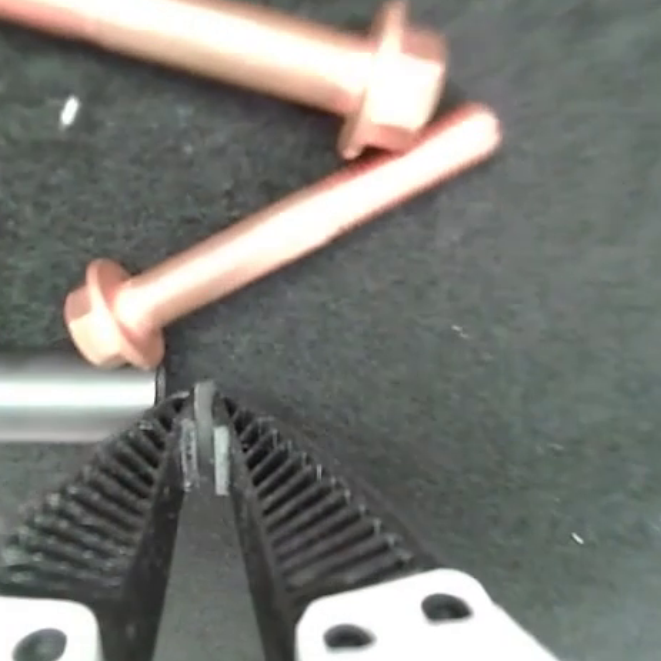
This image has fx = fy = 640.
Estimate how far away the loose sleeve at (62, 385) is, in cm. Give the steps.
Real size: about 1.8 cm
Edge pixels: (62, 354), (62, 443)
Size in the image = 443 - 354 = 89 px
Depth = focal length * real size / size in the image = 640 * 1.8 / 89 = 12.9 cm
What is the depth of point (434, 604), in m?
0.079
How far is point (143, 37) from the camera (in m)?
0.095
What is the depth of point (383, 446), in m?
0.143
